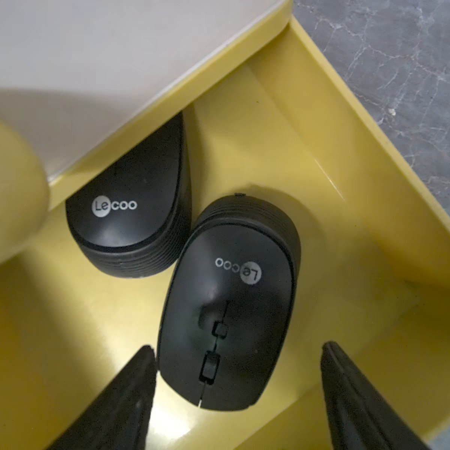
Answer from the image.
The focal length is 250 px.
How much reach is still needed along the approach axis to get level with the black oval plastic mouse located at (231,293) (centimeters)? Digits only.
1.6
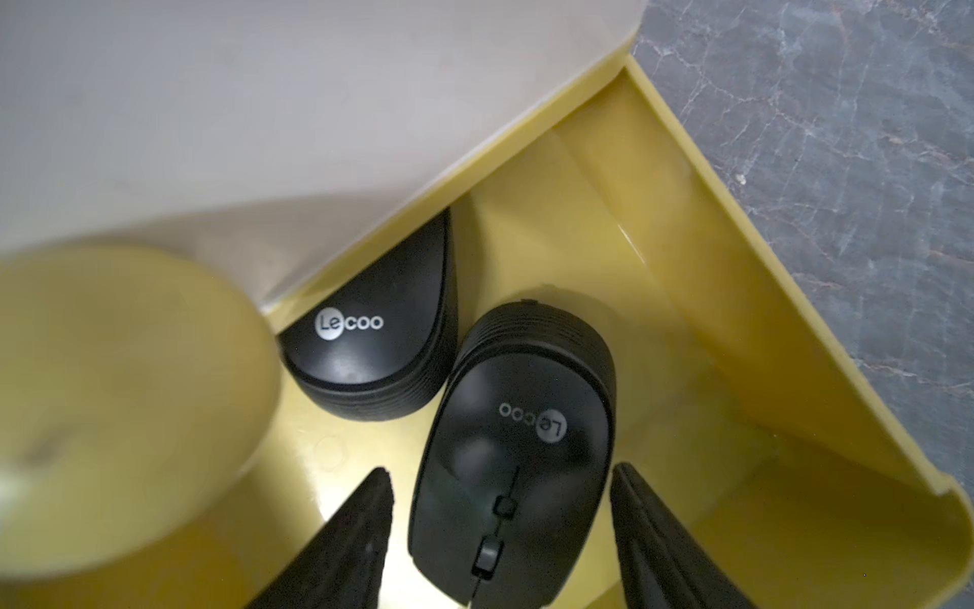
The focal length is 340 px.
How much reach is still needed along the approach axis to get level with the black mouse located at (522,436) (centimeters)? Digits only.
0.6
